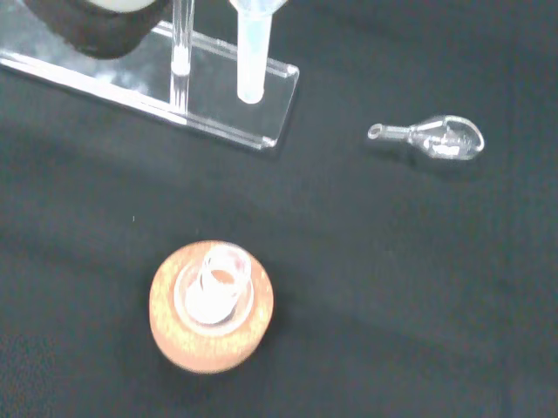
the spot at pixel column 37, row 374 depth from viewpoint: 12.7 inches
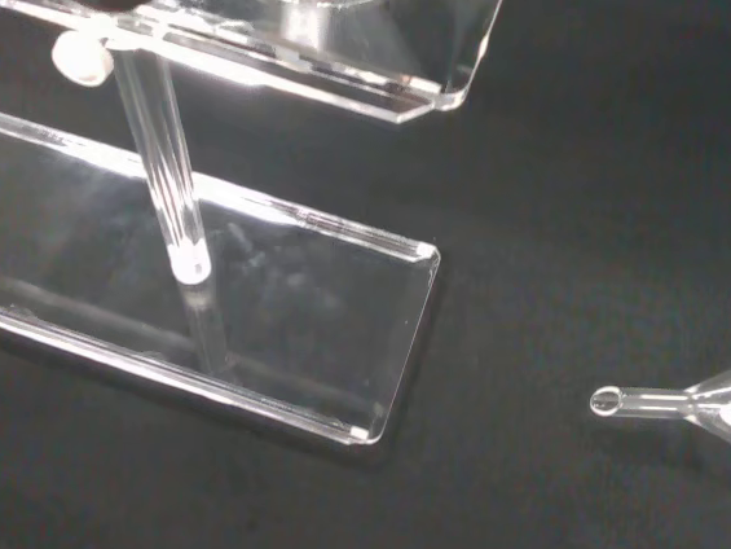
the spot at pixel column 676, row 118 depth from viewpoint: 16.2 inches
